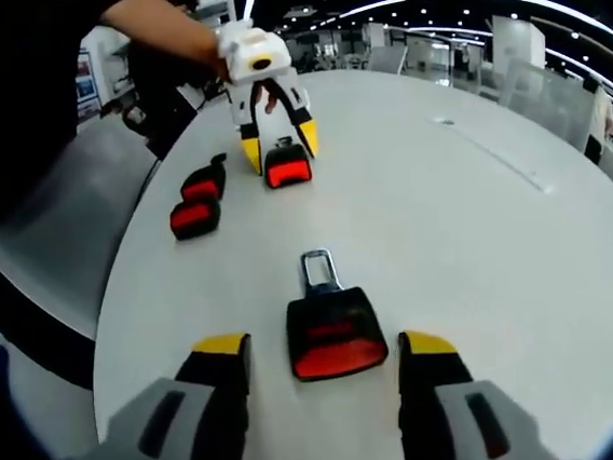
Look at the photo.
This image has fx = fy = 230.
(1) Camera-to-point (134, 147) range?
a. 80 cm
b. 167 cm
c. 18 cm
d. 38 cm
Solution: d.
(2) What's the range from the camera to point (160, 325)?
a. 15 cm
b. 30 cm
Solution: a.
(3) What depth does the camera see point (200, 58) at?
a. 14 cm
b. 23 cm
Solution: b.
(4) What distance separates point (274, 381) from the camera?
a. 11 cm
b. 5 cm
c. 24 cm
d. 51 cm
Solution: a.
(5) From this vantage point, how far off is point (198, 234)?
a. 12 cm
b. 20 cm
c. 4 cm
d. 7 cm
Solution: b.
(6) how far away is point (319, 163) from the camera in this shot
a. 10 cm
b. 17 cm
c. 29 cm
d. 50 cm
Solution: c.
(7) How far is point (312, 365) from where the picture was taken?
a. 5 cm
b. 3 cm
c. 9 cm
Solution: c.
